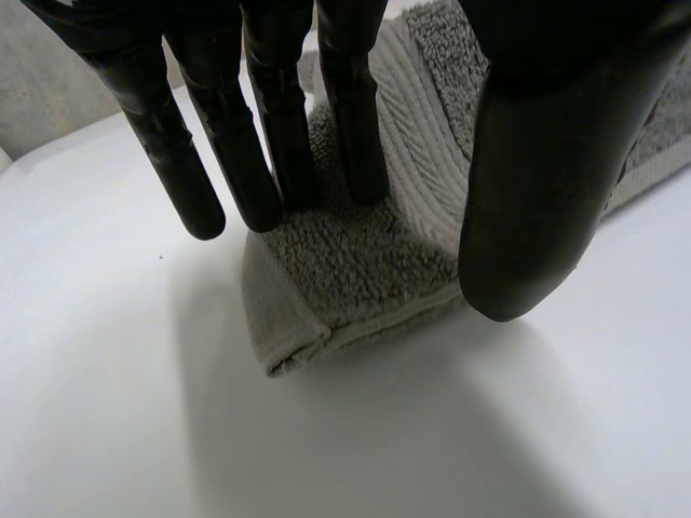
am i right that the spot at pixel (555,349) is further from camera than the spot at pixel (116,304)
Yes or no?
no
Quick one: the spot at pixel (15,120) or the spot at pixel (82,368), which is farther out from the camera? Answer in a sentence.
That would be the spot at pixel (15,120).
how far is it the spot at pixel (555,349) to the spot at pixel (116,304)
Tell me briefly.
Best guess: 21.5 cm.
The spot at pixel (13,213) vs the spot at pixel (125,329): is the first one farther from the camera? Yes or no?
yes
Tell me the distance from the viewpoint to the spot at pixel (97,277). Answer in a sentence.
The camera is 25.2 cm from the spot at pixel (97,277).
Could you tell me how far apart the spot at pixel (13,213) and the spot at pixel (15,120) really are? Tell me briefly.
About 31.5 cm apart.
